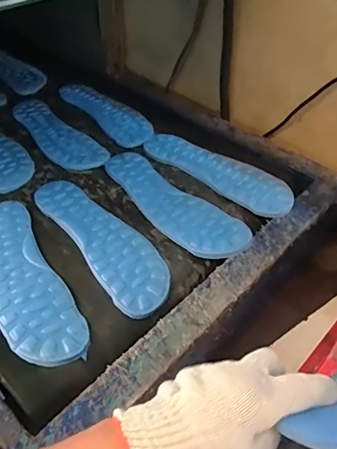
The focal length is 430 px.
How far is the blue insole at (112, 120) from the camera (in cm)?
81.6
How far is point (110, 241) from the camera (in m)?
0.562
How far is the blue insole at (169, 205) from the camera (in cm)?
61.5
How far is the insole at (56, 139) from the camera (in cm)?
75.3
